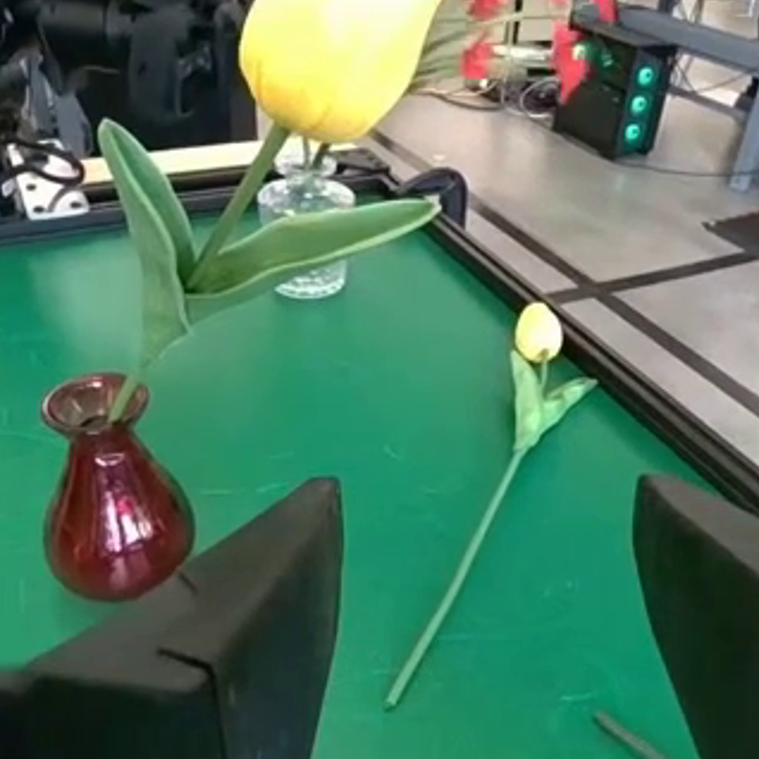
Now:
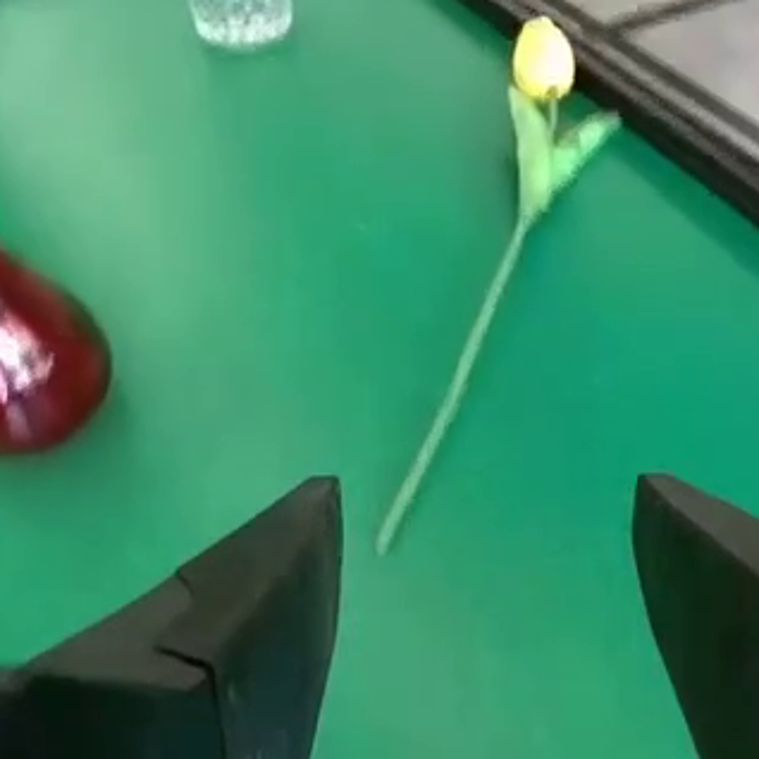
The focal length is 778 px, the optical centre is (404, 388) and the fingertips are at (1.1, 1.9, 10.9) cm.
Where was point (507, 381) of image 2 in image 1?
[498, 579]
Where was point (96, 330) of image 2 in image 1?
[188, 510]
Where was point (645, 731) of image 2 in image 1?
out of view
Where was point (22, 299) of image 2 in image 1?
[145, 480]
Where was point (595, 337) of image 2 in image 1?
[569, 549]
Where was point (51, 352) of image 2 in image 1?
[154, 522]
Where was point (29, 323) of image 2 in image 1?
[146, 499]
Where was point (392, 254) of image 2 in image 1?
[412, 471]
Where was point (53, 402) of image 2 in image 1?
[147, 561]
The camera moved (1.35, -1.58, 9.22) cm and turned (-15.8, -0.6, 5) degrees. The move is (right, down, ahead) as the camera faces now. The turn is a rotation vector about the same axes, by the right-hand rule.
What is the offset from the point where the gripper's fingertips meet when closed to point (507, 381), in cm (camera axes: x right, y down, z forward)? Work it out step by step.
Same point in image 1: (498, 579)
Lens distortion: small
With the camera's turn undone = (498, 579) rotated by (15.8, 0.6, -5) degrees = (510, 352)
Shift in y = 352 - 381 = -29 px
Pixels from centre = 352 - 388 = -36 px
Depth = (focal length × move down - pixels from centre × move ahead) / shift = (778 × (-1.58) - (-36) × 9.22) / (-29) = (-1229.24 - (-331.92)) / (-29) = -897.32 / (-29) = 30.9 cm
Right of the camera = (x - centre x) × depth / focal length = (507 - 404) × 30.9 / 778 = 4.1 cm
Down from the camera = (y - centre y) × depth / focal length = (381 - 388) × 30.9 / 778 = -0.3 cm
From the fingertips = (right, down, depth) - fingertips = (4.1, -0.3, 30.9) - (1.1, 1.9, 10.9) = (3.0, -2.2, 20.0) cm
Between the fingers? no
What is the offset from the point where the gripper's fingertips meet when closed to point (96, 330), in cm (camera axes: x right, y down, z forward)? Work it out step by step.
Same point in image 1: (188, 510)
Lens distortion: small
With the camera's turn undone = (188, 510) rotated by (15.8, 0.6, -5) degrees = (200, 312)
Shift in x = 200 - 96 = 104 px
Pixels from centre = 200 - 404 = -204 px
Depth = (focal length × move right - pixels from centre × move ahead) / shift = (778 × 1.35 - (-204) × 9.22) / 104 = (1050.3 - (-1880.88)) / 104 = 2931.18 / 104 = 28.2 cm
Right of the camera = (x - centre x) × depth / focal length = (96 - 404) × 28.2 / 778 = -11.2 cm
Down from the camera = (y - centre y) × depth / focal length = (330 - 388) × 28.2 / 778 = -2.1 cm
From the fingertips = (right, down, depth) - fingertips = (-11.2, -2.1, 28.2) - (1.1, 1.9, 10.9) = (-12.3, -4.0, 17.3) cm
Between the fingers? no
